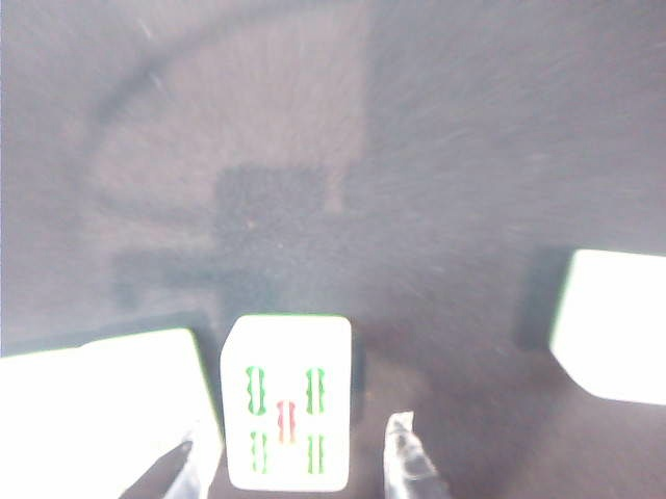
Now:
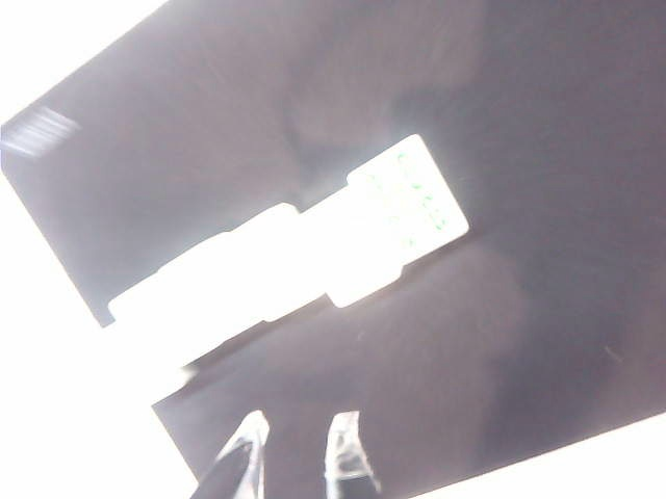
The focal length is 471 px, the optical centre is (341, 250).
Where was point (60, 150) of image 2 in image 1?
out of view
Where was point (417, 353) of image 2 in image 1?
out of view
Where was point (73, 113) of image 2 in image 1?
out of view
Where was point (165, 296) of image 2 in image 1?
out of view
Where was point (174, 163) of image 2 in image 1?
[23, 209]
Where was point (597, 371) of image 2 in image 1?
out of view
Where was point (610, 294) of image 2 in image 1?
out of view
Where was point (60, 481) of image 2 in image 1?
out of view
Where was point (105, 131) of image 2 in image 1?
out of view
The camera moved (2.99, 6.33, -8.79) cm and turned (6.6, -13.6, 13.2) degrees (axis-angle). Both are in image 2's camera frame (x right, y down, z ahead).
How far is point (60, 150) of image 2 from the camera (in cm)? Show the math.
In image 1: out of view, so can't triangulate
Estimated depth ≈ 24.2 cm
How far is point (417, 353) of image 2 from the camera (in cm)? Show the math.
In image 1: out of view, so can't triangulate
Estimated depth ≈ 23.6 cm
